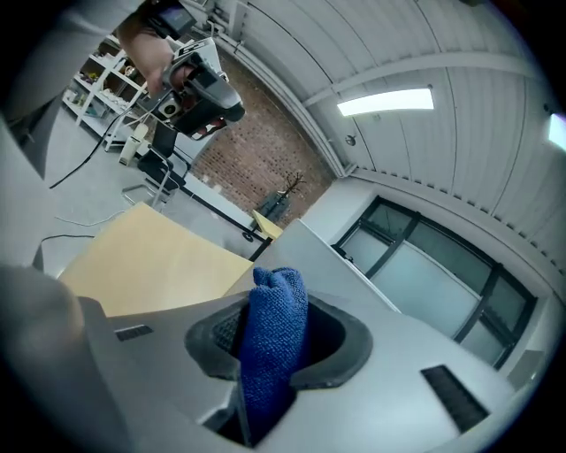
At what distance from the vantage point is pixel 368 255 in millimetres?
2216

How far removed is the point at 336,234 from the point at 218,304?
2780 mm

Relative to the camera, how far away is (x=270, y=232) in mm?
1361

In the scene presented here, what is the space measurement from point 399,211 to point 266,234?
2.73 meters

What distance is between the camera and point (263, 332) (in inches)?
2.80

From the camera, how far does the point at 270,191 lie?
2.91 meters

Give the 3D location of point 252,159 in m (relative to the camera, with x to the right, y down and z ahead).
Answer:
(-0.556, -1.282, 2.487)

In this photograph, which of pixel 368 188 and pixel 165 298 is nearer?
pixel 165 298

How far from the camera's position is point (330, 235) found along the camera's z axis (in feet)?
8.59

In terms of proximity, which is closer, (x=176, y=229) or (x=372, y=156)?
(x=176, y=229)

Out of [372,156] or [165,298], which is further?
[372,156]

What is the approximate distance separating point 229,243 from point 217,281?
77.27 inches

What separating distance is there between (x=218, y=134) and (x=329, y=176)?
2.72m

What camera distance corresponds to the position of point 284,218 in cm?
336.7

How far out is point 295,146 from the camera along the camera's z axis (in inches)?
104.16

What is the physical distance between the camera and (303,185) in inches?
123.09

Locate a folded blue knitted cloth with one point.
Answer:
(276, 349)

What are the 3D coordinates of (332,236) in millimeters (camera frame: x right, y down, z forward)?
(1038, 255, 2580)
